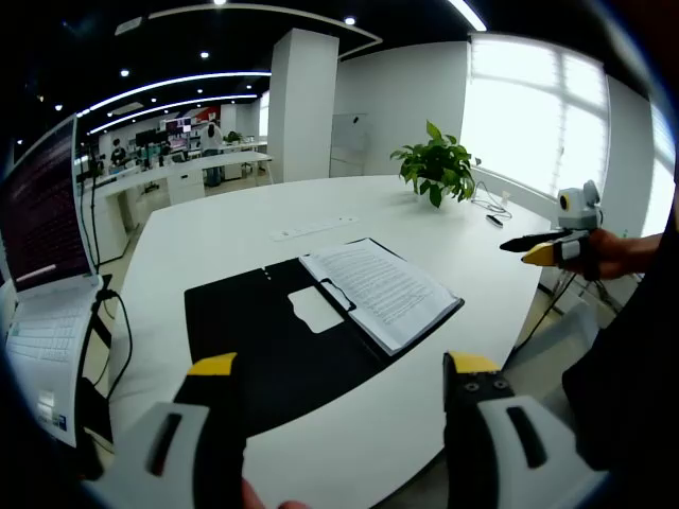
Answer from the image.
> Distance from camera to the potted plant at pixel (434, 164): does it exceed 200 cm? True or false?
False.
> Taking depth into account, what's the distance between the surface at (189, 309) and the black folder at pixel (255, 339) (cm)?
15.8
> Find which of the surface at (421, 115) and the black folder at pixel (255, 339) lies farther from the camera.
surface at (421, 115)
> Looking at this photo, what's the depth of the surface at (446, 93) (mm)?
1934
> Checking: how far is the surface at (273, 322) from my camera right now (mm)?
346
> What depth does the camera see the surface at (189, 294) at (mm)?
375
